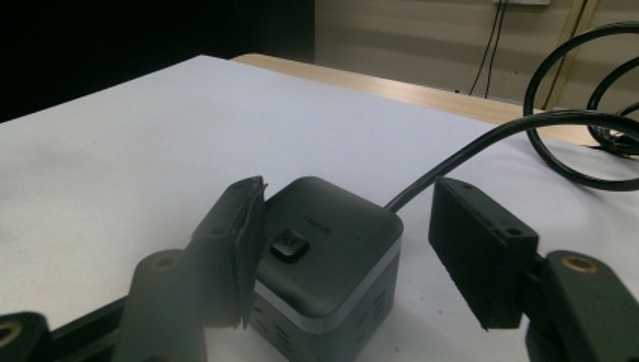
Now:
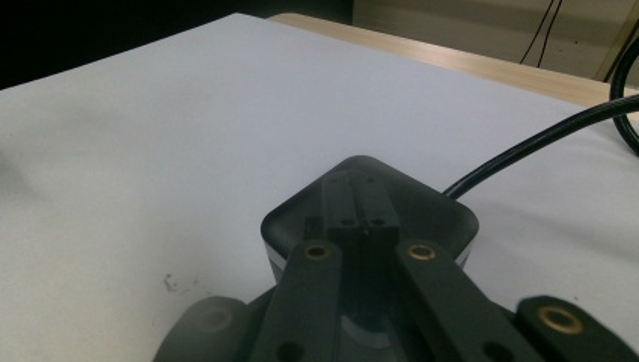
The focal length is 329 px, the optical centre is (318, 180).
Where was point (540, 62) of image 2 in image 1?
[487, 92]
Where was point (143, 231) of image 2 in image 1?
[112, 261]
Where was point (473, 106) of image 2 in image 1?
[416, 131]
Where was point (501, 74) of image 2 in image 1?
[442, 103]
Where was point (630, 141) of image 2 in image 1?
[543, 155]
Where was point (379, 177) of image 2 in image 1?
[322, 193]
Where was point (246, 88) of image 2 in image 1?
[211, 124]
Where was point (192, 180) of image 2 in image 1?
[159, 211]
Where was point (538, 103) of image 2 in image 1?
[471, 126]
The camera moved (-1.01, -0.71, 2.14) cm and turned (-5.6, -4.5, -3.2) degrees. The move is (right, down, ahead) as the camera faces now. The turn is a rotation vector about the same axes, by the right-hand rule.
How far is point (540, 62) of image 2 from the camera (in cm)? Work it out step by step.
In image 1: (487, 92)
Lens distortion: small
Without the rotation = (487, 92) rotated by (5.6, 4.5, 3.2) degrees = (533, 63)
Parallax in x = 533 − 540 = -7 px, too small to triangulate
Depth ≈ 117.0 cm
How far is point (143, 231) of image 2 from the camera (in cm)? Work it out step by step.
In image 1: (112, 261)
Lens distortion: small
Without the rotation = (112, 261) rotated by (5.6, 4.5, 3.2) degrees = (146, 215)
Parallax in y = 215 − 231 = -16 px
Pixels from centre = 215 − 180 = 35 px
Depth = (focal length × move down − pixels from centre × move ahead) ÷ parallax = (329 × (-0.71) − 35 × 2.14) ÷ (-16) = (-233.59 − 74.9) ÷ (-16) = -308.49 ÷ (-16) = 19.3 cm
